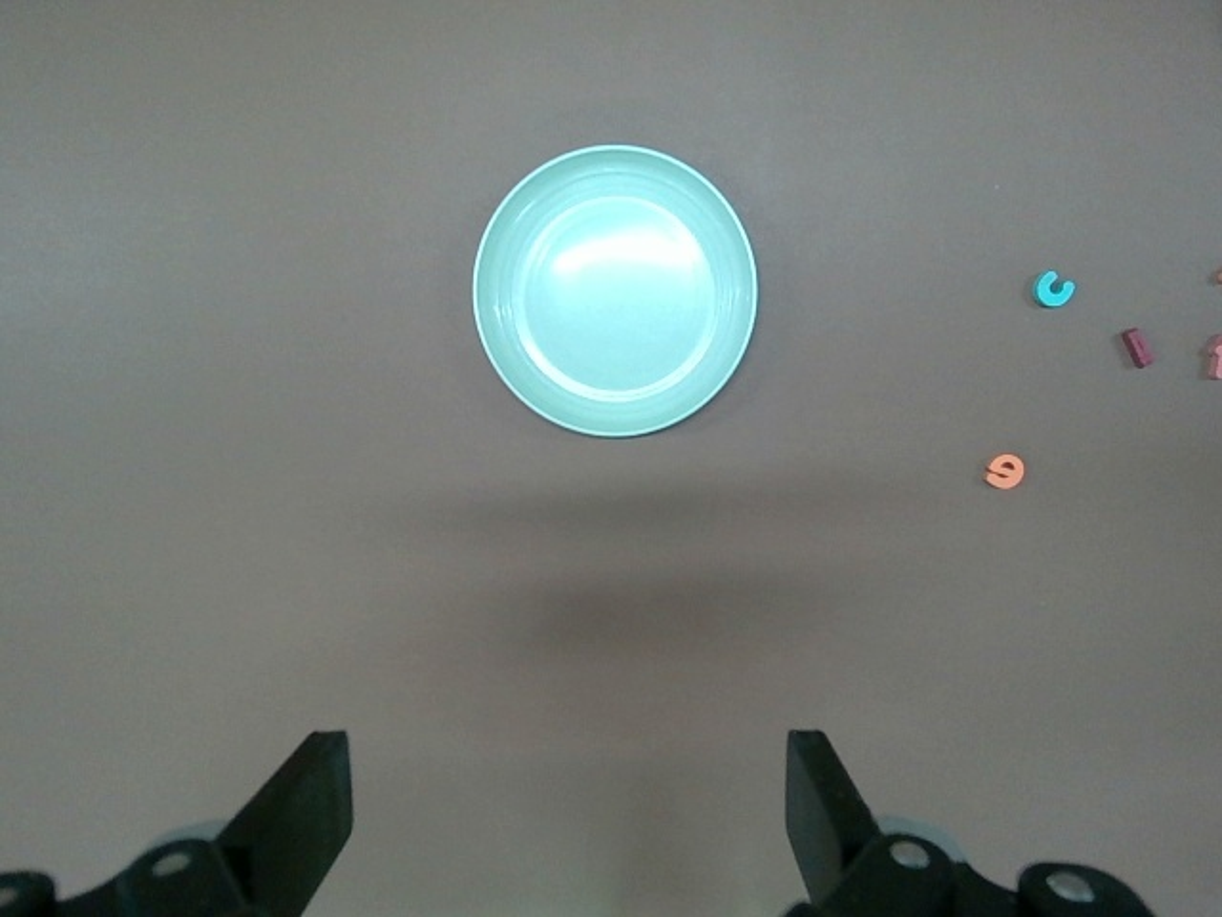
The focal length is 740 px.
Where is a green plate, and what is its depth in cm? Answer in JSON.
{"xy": [613, 262], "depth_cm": 52.8}
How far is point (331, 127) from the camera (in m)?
0.526
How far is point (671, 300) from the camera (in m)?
0.530
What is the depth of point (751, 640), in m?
0.579
